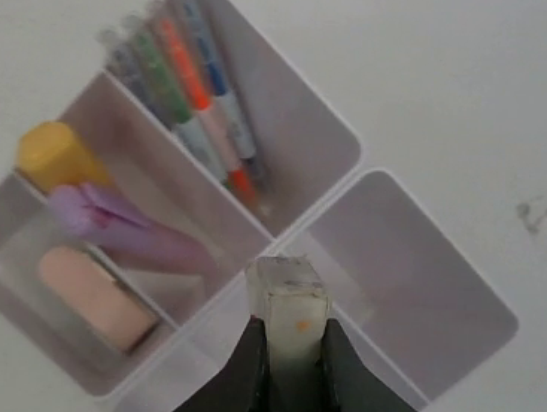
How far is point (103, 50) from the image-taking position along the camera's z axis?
0.34m

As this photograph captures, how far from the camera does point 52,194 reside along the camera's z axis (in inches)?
8.94

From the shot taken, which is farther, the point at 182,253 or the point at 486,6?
the point at 486,6

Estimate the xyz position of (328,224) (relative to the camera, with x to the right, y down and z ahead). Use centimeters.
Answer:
(2.9, 1.0, 30.2)

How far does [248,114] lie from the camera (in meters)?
0.28

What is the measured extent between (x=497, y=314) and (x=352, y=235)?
3.19 inches

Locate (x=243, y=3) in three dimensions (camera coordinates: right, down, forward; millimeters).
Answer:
(-18, -122, 365)

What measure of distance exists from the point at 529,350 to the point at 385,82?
0.20m

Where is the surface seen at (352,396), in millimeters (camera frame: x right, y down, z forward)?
(13, 30, 91)

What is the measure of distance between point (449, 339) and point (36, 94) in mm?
251

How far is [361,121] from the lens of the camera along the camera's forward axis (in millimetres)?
375

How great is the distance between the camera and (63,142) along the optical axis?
0.22 meters

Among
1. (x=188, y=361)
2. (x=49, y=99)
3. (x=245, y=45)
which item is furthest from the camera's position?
(x=49, y=99)

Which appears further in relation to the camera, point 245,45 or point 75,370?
point 75,370

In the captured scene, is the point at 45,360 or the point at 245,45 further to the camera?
the point at 45,360

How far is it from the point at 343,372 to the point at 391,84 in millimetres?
307

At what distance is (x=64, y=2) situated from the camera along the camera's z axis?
339mm

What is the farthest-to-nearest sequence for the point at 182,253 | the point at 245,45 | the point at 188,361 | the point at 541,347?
1. the point at 541,347
2. the point at 182,253
3. the point at 188,361
4. the point at 245,45

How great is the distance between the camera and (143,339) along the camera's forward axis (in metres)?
0.30

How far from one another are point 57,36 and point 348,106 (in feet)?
0.57

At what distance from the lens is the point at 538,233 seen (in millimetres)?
397

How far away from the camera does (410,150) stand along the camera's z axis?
381mm

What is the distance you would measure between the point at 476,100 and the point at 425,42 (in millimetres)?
52
